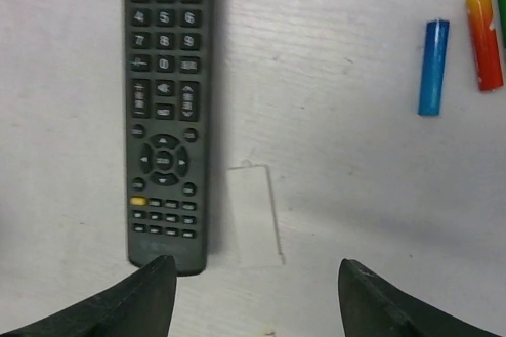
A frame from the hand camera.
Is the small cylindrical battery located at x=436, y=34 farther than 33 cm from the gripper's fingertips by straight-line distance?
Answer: No.
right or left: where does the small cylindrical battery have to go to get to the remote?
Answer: left
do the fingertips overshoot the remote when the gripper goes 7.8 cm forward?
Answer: No.
